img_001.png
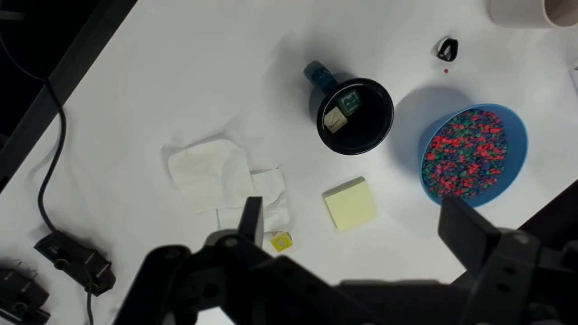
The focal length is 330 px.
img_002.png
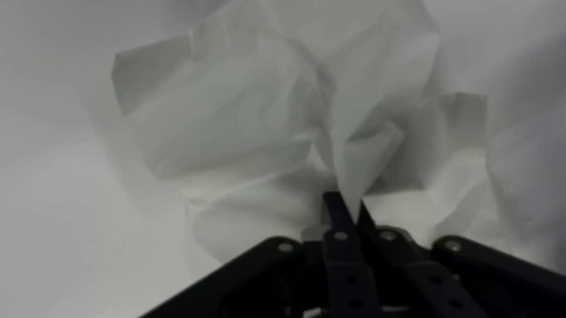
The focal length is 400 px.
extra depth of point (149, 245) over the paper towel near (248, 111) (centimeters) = 2.9
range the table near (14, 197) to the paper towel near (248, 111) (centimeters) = 11.8
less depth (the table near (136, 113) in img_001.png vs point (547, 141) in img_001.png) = table near (136, 113) in img_001.png
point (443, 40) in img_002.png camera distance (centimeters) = 15.1
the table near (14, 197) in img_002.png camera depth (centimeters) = 17.9
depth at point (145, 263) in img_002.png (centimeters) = 18.4
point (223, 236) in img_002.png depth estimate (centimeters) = 16.9
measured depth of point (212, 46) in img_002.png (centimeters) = 15.0
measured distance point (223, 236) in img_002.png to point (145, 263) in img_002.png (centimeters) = 4.5
